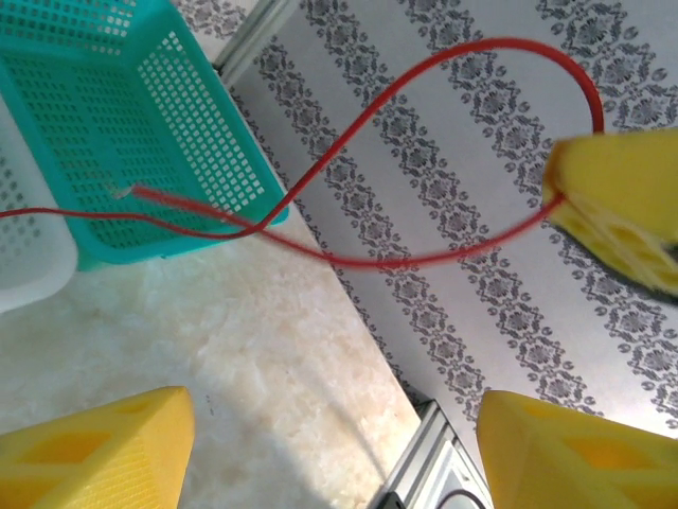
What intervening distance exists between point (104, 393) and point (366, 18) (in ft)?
2.052

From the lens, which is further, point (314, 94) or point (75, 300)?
point (314, 94)

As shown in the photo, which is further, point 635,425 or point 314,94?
point 314,94

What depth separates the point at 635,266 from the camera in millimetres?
141

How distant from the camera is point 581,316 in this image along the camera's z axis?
0.593m

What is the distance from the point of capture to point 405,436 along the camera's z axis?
642 mm

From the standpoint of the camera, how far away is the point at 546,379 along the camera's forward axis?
2.096 feet

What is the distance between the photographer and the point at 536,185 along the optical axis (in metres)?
0.582

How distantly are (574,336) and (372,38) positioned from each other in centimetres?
54.6

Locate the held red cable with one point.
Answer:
(352, 263)

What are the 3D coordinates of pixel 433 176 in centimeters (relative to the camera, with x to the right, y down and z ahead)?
(16.0, -12.8, 65.5)

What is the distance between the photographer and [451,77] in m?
0.606

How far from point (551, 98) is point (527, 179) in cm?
11.0

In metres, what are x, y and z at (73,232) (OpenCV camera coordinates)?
(-0.196, -0.019, 0.314)

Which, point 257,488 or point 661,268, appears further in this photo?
point 257,488

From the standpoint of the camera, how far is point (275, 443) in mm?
474

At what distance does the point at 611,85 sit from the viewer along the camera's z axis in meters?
0.512

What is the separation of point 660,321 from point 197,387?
0.589 m
